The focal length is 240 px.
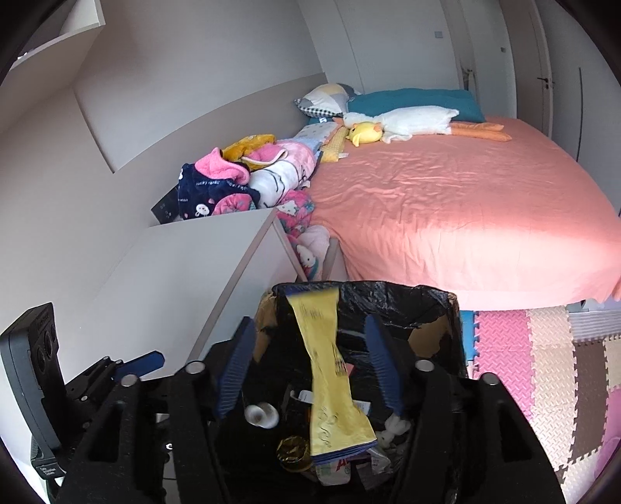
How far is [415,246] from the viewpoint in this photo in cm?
73.7

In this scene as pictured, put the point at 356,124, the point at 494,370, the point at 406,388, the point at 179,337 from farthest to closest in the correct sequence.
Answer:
the point at 356,124 → the point at 494,370 → the point at 179,337 → the point at 406,388

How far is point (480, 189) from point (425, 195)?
241 mm

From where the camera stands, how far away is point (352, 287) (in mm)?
379

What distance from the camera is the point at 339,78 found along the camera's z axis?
2115 mm

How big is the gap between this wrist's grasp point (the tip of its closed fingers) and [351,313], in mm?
277

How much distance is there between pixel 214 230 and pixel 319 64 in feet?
8.682

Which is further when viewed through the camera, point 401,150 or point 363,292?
point 401,150

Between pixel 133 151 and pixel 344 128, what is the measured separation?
1310 mm

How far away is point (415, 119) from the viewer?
1.140 metres

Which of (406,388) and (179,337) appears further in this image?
(179,337)

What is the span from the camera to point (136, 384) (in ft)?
0.189

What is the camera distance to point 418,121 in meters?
1.138

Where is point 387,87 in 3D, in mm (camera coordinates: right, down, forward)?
(868, -1956, 2064)

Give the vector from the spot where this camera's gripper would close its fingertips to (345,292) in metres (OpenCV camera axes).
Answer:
(0.055, 0.014, 0.254)

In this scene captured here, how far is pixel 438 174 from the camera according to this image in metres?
0.865

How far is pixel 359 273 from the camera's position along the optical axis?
0.874 metres

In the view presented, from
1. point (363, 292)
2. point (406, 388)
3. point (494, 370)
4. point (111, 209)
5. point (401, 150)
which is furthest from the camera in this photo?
point (401, 150)

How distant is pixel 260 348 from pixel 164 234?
39.5cm

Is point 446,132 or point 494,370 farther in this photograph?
point 446,132

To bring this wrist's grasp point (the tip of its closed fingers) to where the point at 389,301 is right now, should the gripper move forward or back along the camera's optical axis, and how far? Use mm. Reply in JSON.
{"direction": "forward", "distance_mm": 225}

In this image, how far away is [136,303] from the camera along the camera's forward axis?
36.9 centimetres

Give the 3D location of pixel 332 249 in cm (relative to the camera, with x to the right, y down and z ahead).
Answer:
(7.1, -3.9, 78.7)

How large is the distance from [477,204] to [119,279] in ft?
3.716

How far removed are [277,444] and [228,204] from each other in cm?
58.5

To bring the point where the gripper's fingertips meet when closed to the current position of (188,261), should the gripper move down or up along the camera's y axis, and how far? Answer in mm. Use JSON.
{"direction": "up", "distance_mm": 35}

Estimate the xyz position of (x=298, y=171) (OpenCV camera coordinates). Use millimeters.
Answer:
(-50, -367, 926)
